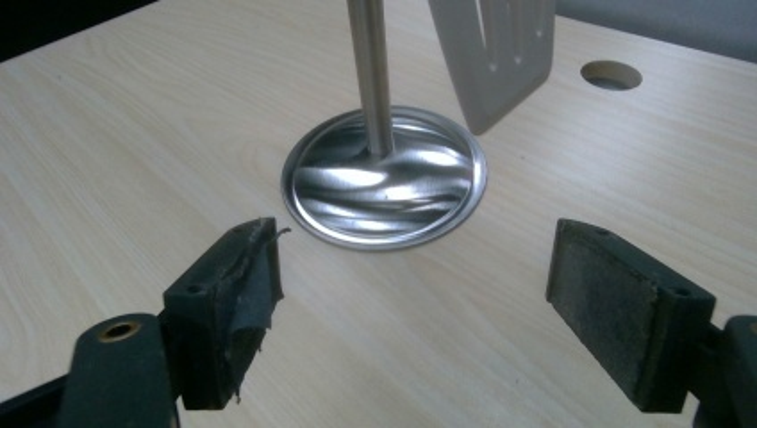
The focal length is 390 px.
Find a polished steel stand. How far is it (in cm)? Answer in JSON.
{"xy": [384, 177], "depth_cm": 27.1}
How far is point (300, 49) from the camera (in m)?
0.41
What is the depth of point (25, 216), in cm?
28.3
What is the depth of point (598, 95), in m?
0.33
